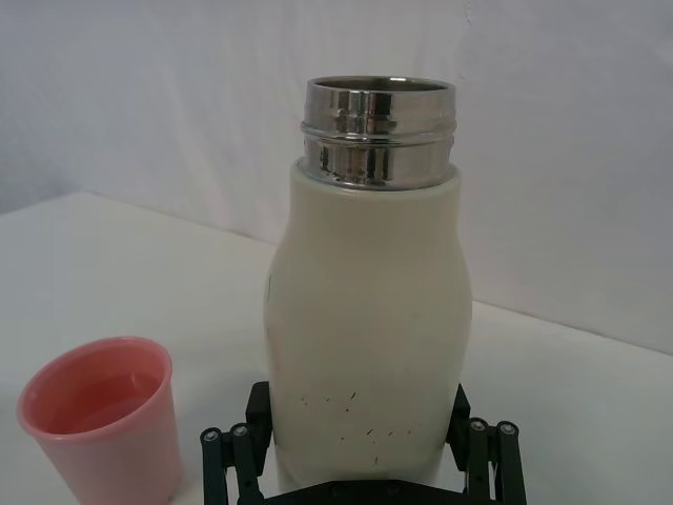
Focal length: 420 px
| lens-to-spot at pixel 607,235 distance (cm) | 33 |
| the spot at pixel 210,203/the spot at pixel 467,61 closer to camera | spot at pixel 467,61 |
| the spot at pixel 57,365 z distance from camera (cm) | 21 |
| point-to-point distance the spot at pixel 210,203–the spot at pixel 467,61 (cm) | 35 |
